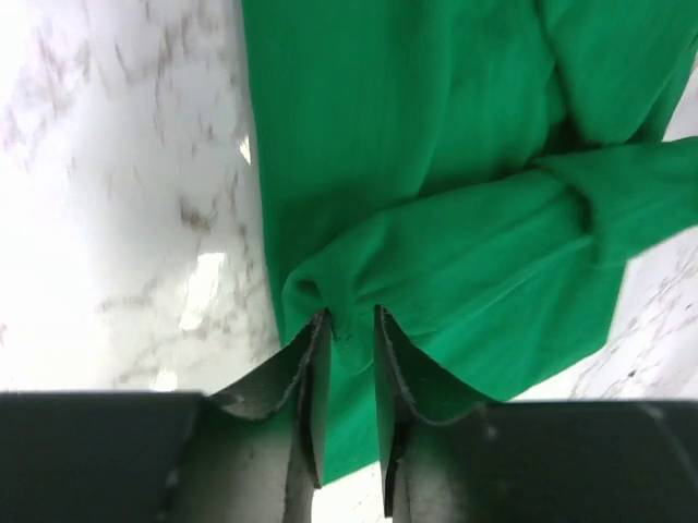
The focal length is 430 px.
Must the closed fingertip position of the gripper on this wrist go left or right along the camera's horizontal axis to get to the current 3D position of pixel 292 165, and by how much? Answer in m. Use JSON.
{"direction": "left", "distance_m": 0.020}

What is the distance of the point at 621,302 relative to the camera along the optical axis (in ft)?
1.10

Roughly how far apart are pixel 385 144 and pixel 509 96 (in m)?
0.06

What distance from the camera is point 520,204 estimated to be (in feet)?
0.59

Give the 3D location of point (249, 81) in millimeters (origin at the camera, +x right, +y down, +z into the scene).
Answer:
(-33, -57, 132)

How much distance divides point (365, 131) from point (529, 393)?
10.74 inches

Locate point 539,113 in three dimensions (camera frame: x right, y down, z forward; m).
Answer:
(0.078, -0.063, 0.179)

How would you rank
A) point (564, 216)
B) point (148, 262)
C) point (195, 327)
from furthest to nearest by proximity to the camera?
1. point (564, 216)
2. point (195, 327)
3. point (148, 262)

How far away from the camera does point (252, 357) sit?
0.19 m

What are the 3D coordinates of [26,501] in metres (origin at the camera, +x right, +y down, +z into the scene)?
(-0.023, 0.016, 0.029)

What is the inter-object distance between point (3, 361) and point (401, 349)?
13.2 centimetres

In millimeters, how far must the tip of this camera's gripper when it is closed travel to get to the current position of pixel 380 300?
21

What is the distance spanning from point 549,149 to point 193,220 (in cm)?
15.7

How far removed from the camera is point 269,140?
0.458 feet

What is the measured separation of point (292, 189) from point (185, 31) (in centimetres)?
5.6

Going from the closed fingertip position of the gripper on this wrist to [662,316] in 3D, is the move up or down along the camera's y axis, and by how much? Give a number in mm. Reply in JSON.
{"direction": "down", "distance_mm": 31}

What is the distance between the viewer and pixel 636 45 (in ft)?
0.57

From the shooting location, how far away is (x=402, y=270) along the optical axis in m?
0.16

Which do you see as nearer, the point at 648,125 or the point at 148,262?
the point at 148,262

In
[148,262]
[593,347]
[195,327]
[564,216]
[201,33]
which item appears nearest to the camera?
[201,33]

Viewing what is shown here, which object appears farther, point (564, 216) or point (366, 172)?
point (564, 216)

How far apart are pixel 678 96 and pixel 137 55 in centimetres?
24.3

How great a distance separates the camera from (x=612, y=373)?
15.86 inches

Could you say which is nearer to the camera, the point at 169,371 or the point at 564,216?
the point at 169,371

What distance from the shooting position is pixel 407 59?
140 mm

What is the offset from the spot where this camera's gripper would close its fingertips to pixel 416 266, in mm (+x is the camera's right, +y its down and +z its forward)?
(25, -17, 16)

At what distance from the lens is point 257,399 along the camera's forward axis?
0.237ft
